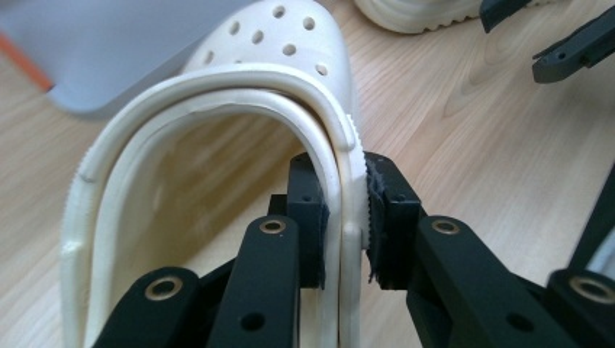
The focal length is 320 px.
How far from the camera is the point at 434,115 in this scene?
9.64 inches

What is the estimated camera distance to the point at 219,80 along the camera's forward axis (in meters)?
0.090

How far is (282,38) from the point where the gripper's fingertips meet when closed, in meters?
0.074

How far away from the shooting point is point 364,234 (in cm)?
9.0

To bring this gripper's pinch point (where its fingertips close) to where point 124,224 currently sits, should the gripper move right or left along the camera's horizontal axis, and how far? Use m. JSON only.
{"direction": "left", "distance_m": 0.065}

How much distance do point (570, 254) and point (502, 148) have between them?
87mm

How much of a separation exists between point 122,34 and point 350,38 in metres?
0.171

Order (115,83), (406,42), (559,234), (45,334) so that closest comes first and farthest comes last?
(45,334) < (115,83) < (559,234) < (406,42)

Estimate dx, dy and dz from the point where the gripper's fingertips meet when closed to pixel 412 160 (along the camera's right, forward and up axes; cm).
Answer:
(6.6, 11.4, 1.8)

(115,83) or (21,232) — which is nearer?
(21,232)

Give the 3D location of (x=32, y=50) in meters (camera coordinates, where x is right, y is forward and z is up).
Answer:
(-0.181, 0.206, 0.082)

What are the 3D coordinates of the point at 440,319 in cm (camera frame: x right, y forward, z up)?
(2.9, 6.8, -3.2)

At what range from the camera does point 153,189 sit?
0.113 meters

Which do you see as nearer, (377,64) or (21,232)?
(21,232)

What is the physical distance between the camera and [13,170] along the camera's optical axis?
18.5 centimetres

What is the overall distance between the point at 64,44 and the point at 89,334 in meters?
0.206

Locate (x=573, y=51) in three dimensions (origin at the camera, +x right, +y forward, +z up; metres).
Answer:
(0.131, 0.154, 0.061)

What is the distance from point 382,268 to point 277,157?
0.122m

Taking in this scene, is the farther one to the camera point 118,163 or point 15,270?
point 15,270

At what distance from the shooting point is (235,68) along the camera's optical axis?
9.0cm

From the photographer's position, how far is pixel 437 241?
6.9 cm

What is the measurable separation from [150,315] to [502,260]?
226 mm

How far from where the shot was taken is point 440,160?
0.758 ft

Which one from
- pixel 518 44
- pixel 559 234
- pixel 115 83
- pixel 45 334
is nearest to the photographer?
pixel 45 334

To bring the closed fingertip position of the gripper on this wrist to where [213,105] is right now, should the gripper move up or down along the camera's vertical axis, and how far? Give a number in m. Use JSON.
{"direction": "up", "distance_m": 0.027}

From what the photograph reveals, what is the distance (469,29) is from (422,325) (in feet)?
0.973

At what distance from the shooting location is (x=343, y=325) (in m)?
0.089
